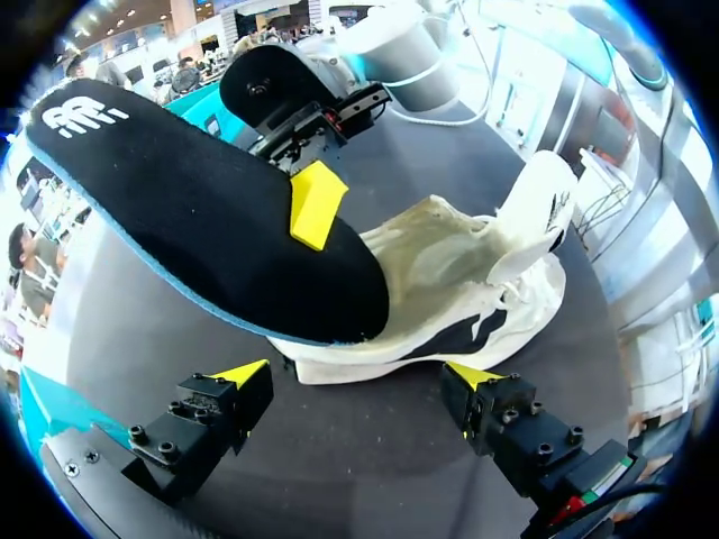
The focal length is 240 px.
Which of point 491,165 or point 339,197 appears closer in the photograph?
point 339,197

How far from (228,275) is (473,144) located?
0.51m

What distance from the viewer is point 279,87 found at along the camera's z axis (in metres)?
0.12

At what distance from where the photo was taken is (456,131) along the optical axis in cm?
42.8

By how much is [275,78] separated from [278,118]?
0.04 meters

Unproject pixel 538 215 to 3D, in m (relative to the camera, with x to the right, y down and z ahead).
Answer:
(0.096, -0.032, 0.096)

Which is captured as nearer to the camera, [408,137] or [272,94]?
[272,94]

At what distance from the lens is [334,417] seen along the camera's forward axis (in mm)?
174

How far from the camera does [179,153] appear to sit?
6.1 centimetres

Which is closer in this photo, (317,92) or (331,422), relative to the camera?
(317,92)

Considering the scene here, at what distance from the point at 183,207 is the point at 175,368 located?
0.740 ft

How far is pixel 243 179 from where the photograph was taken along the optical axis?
0.287 feet

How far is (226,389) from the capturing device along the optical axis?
6.6 cm

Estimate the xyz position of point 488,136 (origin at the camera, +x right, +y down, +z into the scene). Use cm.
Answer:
(30.9, -32.9, 43.1)

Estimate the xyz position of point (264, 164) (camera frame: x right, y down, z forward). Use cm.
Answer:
(-4.6, -5.4, 10.1)

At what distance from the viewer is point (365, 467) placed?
150mm

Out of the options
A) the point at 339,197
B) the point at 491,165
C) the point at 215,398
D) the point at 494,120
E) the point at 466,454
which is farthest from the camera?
the point at 494,120

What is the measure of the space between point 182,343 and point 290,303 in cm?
21.3

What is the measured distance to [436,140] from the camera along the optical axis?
15.63 inches

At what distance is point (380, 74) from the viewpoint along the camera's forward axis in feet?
0.65

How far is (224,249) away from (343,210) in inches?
9.19

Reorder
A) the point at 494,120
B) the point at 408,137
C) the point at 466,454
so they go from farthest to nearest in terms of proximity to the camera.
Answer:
the point at 494,120 > the point at 408,137 > the point at 466,454

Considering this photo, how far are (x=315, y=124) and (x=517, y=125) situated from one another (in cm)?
328.6
